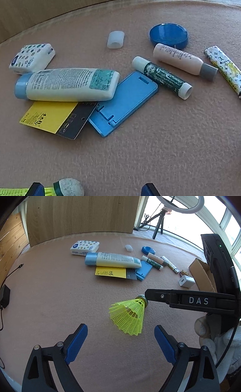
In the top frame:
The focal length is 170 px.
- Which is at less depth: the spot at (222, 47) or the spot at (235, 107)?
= spot at (235, 107)
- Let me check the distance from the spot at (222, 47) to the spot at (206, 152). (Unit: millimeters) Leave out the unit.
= 142
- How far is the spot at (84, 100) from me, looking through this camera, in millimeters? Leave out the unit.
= 179
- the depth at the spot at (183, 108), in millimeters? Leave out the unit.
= 161
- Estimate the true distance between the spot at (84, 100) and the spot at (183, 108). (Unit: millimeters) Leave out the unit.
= 99
